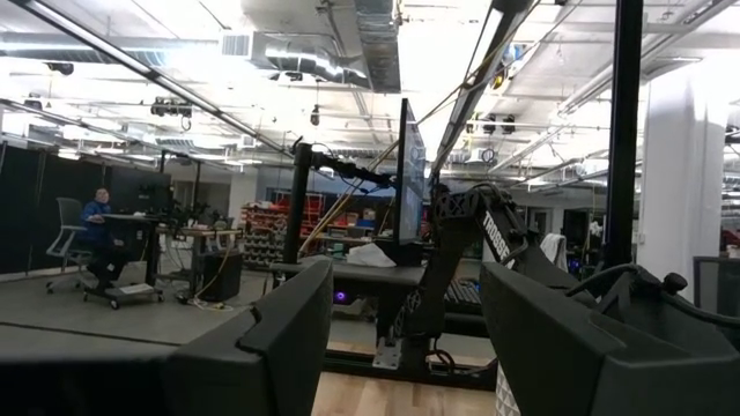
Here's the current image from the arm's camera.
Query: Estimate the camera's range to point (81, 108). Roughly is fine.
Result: Point (81, 108) sits about 474 cm away.
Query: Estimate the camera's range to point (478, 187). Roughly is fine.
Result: Point (478, 187) sits about 49 cm away.
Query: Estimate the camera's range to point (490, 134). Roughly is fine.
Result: Point (490, 134) sits about 481 cm away.
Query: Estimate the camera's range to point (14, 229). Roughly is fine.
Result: Point (14, 229) sits about 360 cm away.
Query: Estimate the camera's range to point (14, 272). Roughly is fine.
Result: Point (14, 272) sits about 361 cm away.
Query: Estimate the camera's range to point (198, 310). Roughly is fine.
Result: Point (198, 310) sits about 352 cm away.
